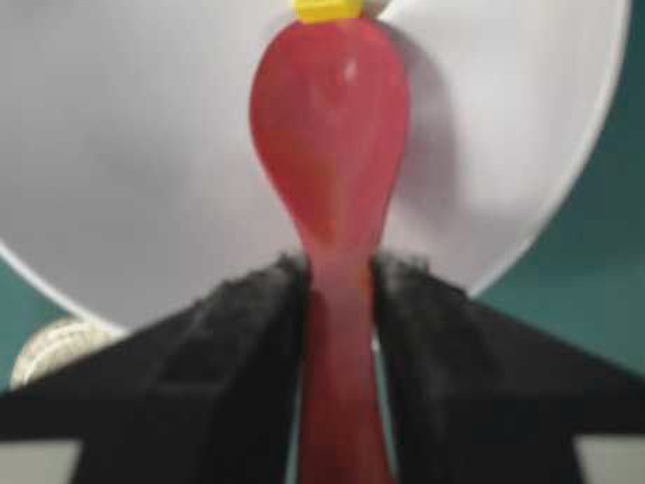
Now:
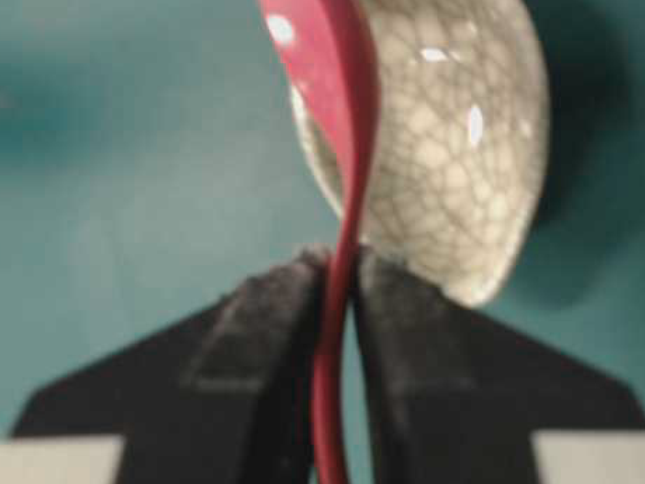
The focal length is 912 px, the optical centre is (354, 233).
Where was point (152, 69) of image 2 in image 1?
out of view
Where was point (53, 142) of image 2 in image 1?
out of view
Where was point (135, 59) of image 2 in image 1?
out of view
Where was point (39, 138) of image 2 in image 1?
out of view
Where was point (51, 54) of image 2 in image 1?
out of view
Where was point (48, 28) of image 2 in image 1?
out of view
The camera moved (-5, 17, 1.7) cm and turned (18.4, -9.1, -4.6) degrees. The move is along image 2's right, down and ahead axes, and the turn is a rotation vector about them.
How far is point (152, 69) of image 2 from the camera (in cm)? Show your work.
Match in image 1: out of view, so can't triangulate
Depth ≈ 27.8 cm
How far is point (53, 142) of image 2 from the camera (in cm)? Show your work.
Match in image 1: out of view, so can't triangulate
Depth ≈ 29.0 cm
